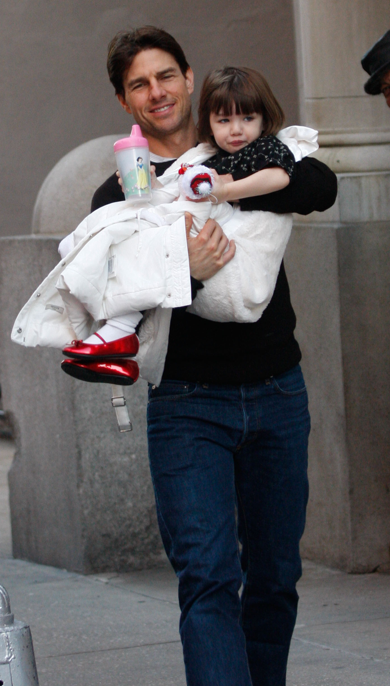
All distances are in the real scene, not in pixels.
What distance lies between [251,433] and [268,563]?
0.42 meters

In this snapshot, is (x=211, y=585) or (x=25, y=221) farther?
(x=25, y=221)

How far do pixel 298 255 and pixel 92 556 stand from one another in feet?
5.52

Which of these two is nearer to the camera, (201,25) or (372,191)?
(372,191)

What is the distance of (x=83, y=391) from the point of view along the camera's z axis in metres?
11.4

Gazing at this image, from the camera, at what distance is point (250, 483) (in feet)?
22.4

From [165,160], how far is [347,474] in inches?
172

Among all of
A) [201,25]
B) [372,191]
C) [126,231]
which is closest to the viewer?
[126,231]

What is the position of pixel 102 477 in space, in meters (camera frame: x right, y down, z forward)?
(-0.42, 0.61, 11.53)

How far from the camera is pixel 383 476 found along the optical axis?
11.1 m

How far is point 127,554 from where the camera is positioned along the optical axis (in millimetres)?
11712

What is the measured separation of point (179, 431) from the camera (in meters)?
6.55

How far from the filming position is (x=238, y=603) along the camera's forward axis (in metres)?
6.50

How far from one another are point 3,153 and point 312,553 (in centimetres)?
852

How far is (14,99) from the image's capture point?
760 inches

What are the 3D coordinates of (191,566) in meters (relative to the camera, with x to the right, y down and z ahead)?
(-0.01, 0.56, 6.38)

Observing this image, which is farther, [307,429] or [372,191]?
[372,191]

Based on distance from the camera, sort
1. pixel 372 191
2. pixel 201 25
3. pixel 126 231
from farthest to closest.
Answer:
pixel 201 25 > pixel 372 191 > pixel 126 231

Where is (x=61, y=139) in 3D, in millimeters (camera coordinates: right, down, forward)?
(-1012, -1542, 19360)

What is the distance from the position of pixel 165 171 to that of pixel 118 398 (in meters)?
0.63

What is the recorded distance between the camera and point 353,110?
1119 centimetres

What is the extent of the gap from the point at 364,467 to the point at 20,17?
8.65 metres

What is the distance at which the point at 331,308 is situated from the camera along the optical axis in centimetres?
1101
